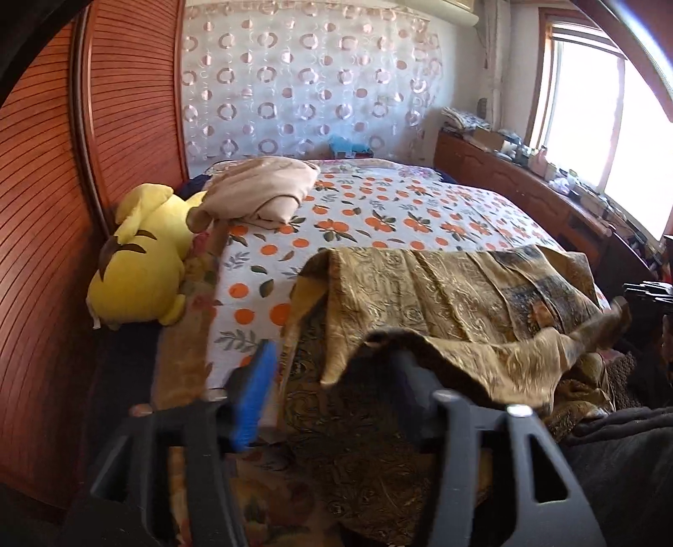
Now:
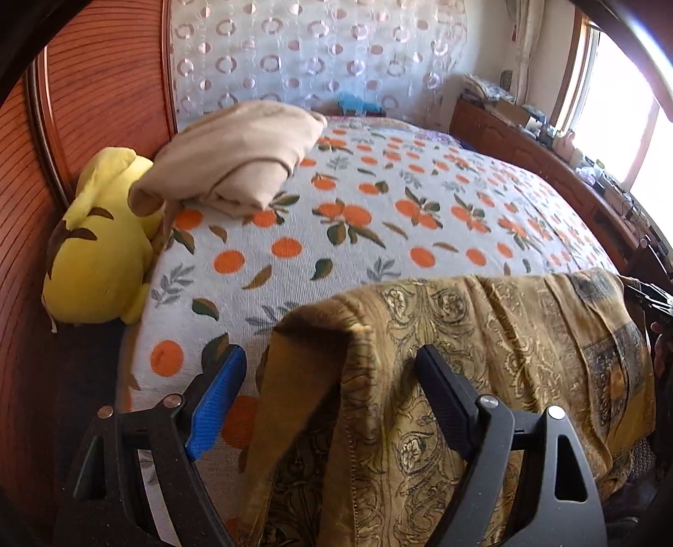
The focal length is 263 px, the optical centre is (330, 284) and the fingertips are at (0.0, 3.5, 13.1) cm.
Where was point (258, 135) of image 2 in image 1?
[280, 181]
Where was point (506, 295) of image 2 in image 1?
[429, 257]
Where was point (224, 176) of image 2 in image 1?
[262, 205]
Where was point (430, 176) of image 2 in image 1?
[392, 201]
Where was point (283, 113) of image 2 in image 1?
[292, 166]
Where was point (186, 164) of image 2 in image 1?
[236, 197]
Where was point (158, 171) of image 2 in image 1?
[217, 201]
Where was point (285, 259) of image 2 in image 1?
[300, 248]
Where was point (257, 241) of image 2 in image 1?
[283, 240]
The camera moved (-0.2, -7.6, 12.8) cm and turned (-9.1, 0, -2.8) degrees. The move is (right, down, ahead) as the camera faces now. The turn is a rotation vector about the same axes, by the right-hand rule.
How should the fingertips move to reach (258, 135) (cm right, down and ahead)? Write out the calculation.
In image 1: (280, 181)
Lens distortion: too large to triangulate
Depth ≈ 18.4 cm
Right of the camera ≈ -5.9 cm
Down from the camera ≈ -12.2 cm
Offset = (right, down, depth) − fingertips = (-5.9, -12.2, 18.4) − (0.0, 3.5, 13.1) = (-5.9, -15.7, 5.3) cm
Between the fingers? no
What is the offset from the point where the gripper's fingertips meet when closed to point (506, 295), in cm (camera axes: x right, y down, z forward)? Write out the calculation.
In image 1: (429, 257)
Lens distortion: significant, but it mostly cancels in the depth
Without the rotation = (429, 257) rotated by (9.1, 0, 2.8) degrees = (434, 219)
Disparity in y = 219 − 295 = -76 px
Pixels from centre = 219 − 284 = -65 px
Depth = (focal length × move down − pixels from centre × move ahead) / disparity = (263 × (-7.6) − (-65) × 12.8) / (-76) = (-1998.8 − (-832)) / (-76) = -1166.8 / (-76) = 15.4 cm
Right of the camera ≈ 12.3 cm
Down from the camera ≈ 0.8 cm
Offset = (right, down, depth) − fingertips = (12.3, 0.8, 15.4) − (0.0, 3.5, 13.1) = (12.3, -2.7, 2.3) cm
Between the fingers? no
